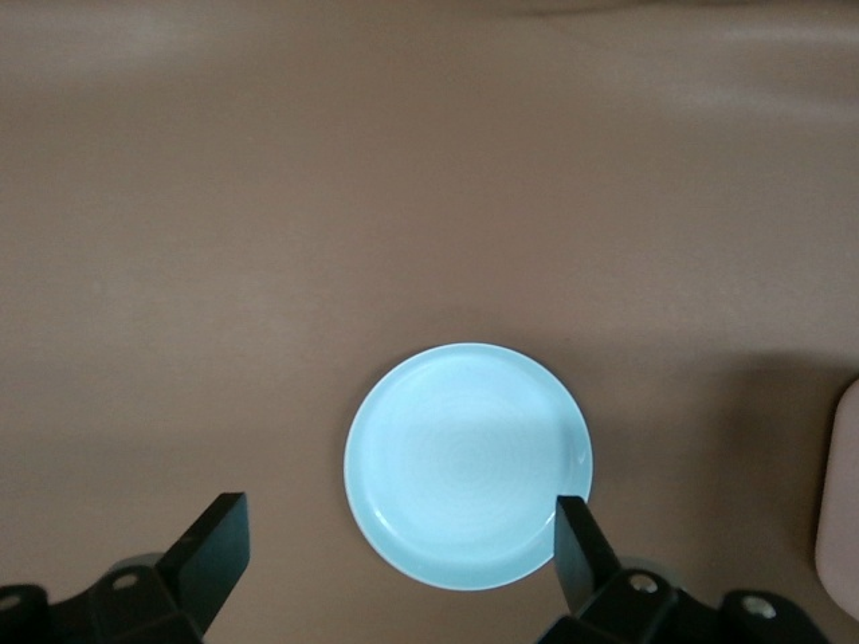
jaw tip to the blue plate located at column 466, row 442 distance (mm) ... 244
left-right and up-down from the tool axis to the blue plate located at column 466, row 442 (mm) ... right by 35 and down by 47
